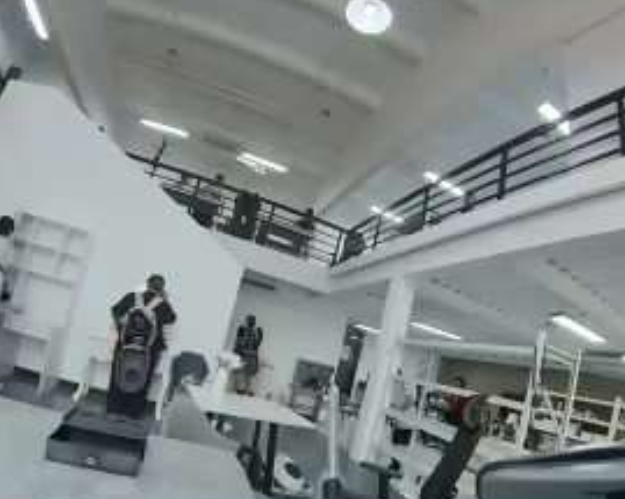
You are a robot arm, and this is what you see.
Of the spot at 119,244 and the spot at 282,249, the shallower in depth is the spot at 119,244.
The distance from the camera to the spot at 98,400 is 3.4 m.
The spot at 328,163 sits 9.2 m from the camera.
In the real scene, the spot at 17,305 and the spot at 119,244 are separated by 1.4 m, point to point.
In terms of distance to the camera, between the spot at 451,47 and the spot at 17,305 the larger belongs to the spot at 451,47.
